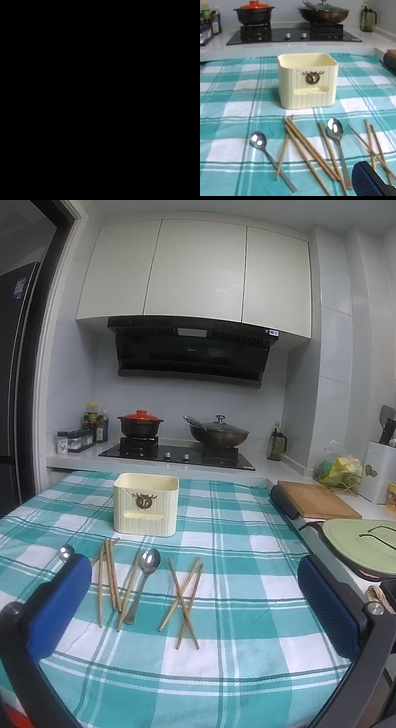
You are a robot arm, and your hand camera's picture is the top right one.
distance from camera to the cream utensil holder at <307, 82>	56.9 cm.
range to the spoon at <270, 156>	42.9 cm.
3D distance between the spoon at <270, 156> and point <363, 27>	135.7 cm.
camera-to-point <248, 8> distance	111.2 cm.
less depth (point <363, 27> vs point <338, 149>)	Point <338, 149>.
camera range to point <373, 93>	70.2 cm.
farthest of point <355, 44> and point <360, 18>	Point <360, 18>.
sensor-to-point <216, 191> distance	33.4 cm.
